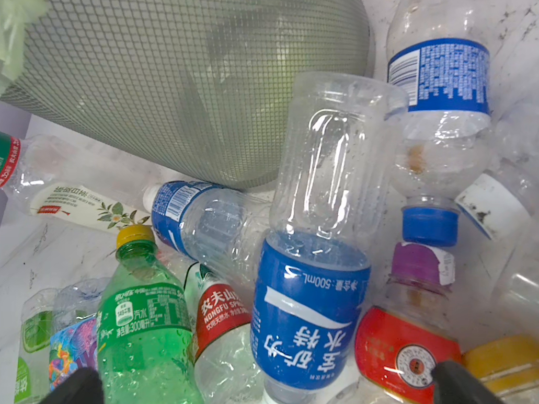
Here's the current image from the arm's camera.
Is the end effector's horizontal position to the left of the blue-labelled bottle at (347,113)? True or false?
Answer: true
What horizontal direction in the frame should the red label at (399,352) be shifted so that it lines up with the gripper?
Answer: left
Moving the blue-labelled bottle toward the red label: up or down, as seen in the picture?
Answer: down
